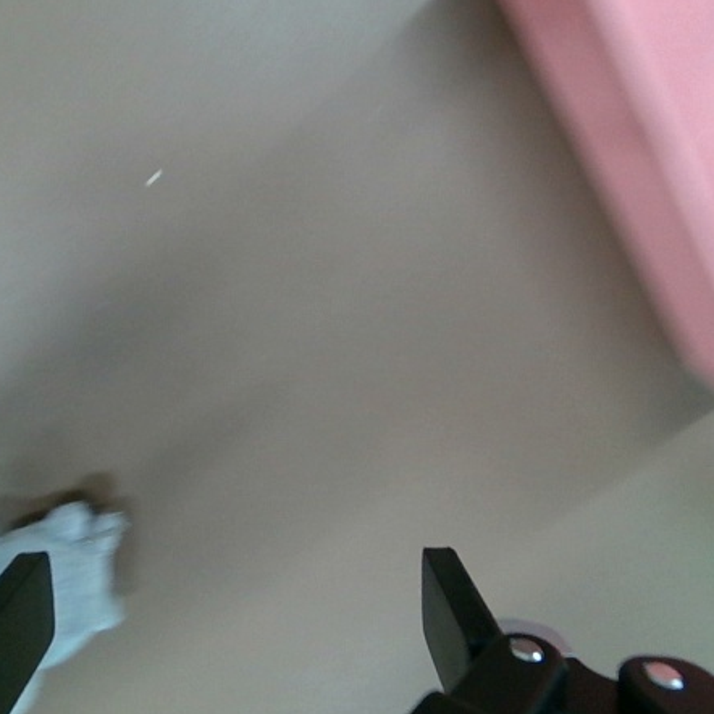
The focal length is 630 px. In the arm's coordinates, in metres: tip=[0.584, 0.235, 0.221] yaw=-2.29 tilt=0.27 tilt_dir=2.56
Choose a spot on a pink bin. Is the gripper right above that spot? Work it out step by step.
Pink bin: at (658, 46)
Spot straight below the gripper: (243, 293)
Offset right in the image ~ 0.226 m
Offset up in the image ~ 0.134 m
Image right, in the arm's axes = (cos(yaw), sin(yaw)) = (cos(-2.29), sin(-2.29)) = (-0.659, -0.752)
Image up, in the arm's axes = (-sin(yaw), cos(yaw)) = (0.752, -0.659)
Move = offset right * image right + offset up * image up = 0.226 * (-0.659, -0.752) + 0.134 * (0.752, -0.659) = (-0.048, -0.258) m
New position = tip + move = (0.584, 0.235) + (-0.048, -0.258) = (0.536, -0.023) m
Distance to move = sqrt((-0.048)**2 + (-0.258)**2) = 0.262 m
Lined up (within 0.02 m)? 0.262 >= 0.02, so no
